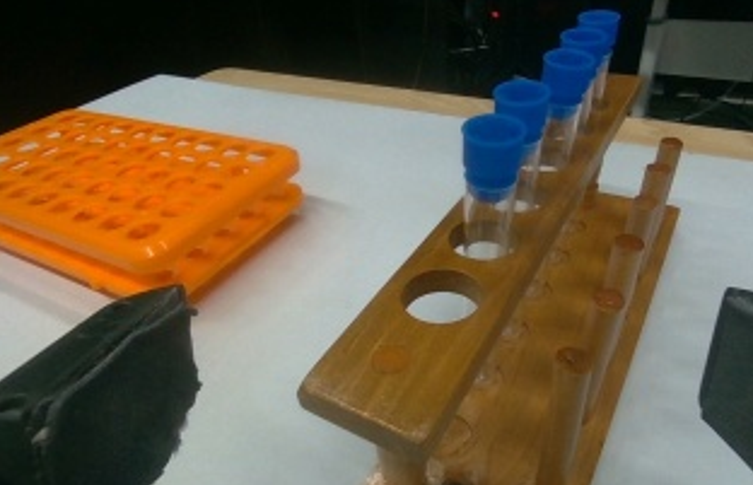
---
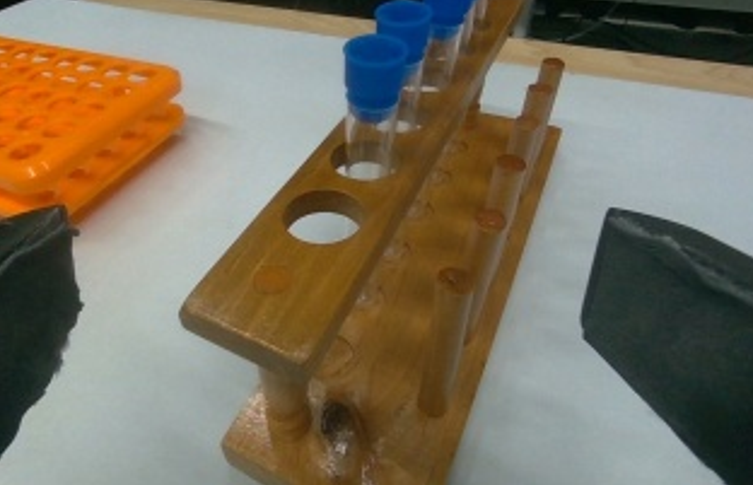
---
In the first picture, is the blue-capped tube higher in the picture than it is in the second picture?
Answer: no
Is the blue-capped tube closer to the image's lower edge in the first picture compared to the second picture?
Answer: yes
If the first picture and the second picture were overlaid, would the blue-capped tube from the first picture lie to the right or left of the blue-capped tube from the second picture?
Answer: right
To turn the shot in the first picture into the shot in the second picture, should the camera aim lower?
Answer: yes
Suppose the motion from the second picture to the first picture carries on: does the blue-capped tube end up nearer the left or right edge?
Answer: right
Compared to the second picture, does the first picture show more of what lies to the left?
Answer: yes
